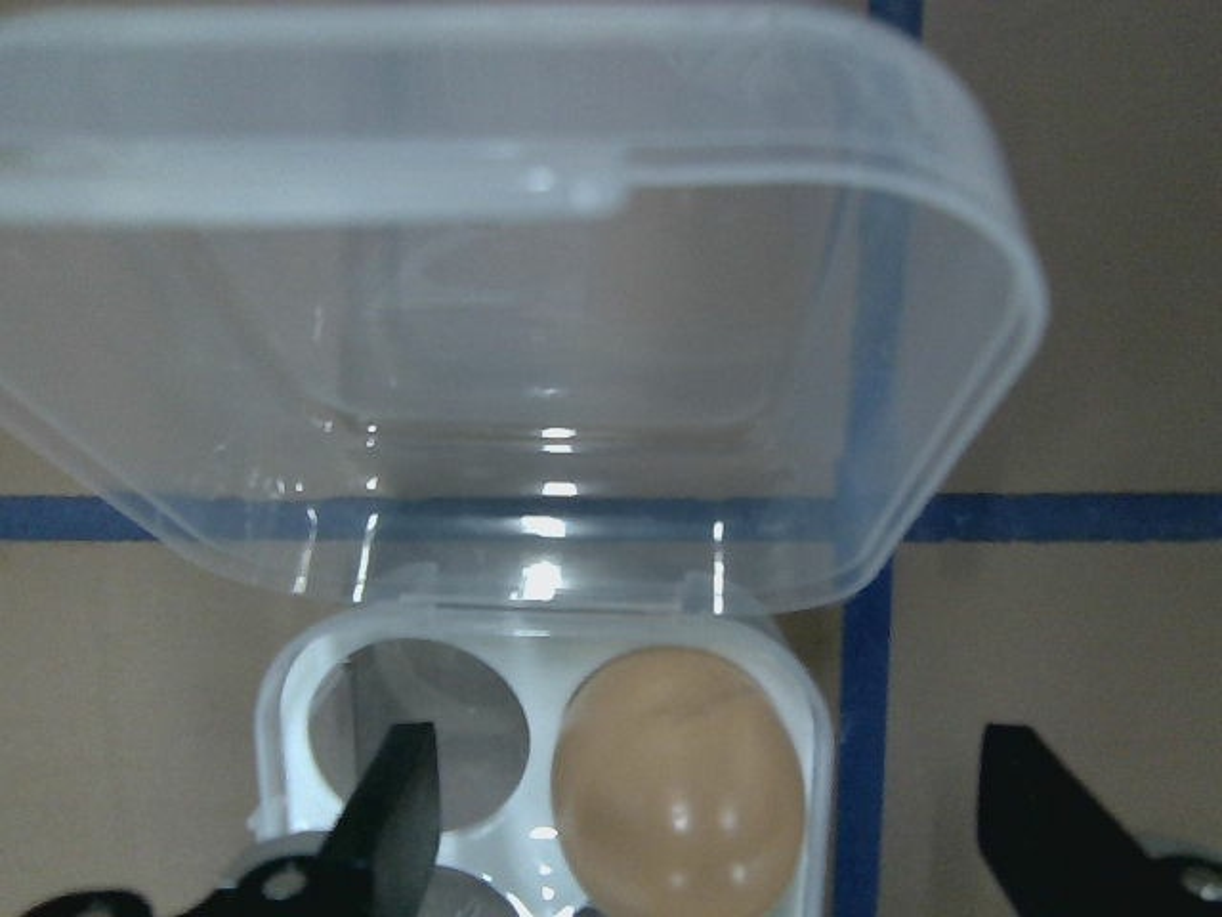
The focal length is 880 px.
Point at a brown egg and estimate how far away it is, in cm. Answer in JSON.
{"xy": [676, 772], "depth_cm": 12.9}
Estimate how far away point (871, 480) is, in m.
0.177
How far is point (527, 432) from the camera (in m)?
0.178
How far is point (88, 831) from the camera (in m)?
0.200
